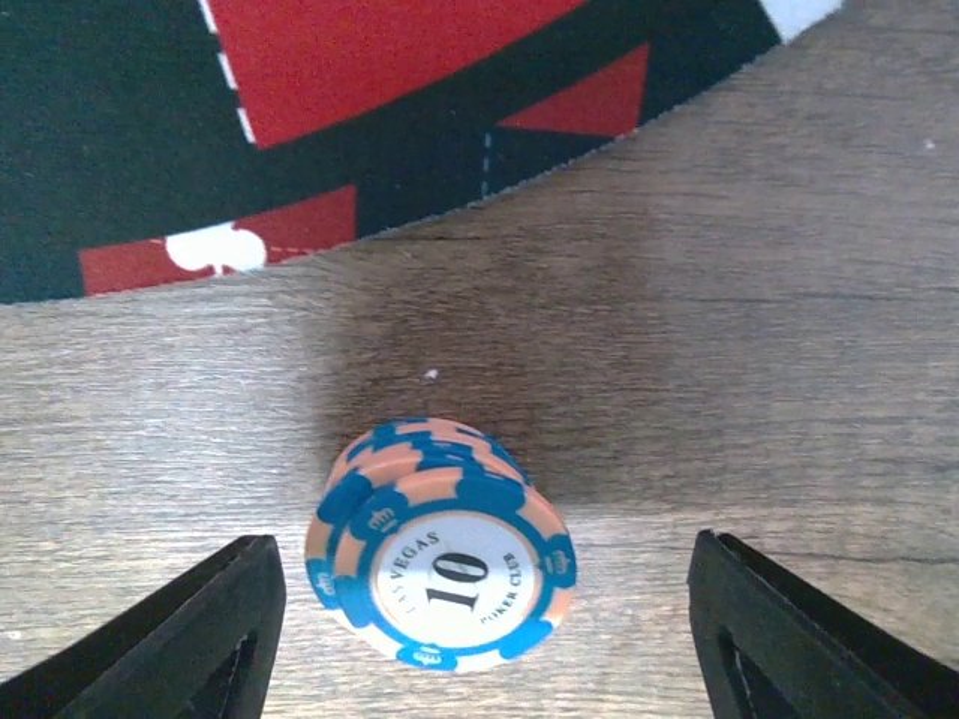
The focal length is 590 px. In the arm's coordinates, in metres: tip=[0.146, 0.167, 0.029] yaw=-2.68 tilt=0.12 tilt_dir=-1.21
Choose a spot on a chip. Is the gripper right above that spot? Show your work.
Chip: at (454, 568)
Going straight down, the gripper lands at: (486, 570)
Error right in the picture ≈ -0.005 m
Error up in the picture ≈ 0.003 m
Picture right, in the arm's axes = (cos(yaw), sin(yaw)) = (cos(-2.68), sin(-2.68)) = (-0.895, -0.445)
Picture up, in the arm's axes = (-sin(yaw), cos(yaw)) = (0.445, -0.895)
Move = error right * picture right + error up * picture up = -0.005 * (-0.895, -0.445) + 0.003 * (0.445, -0.895) = (0.006, 0.000) m
New position = tip + move = (0.146, 0.167) + (0.006, 0.000) = (0.152, 0.167) m
Distance to move = sqrt(0.006^2 + 0.000^2) = 0.006 m
Lined up (within 0.02 m)? 0.006 < 0.02, so yes
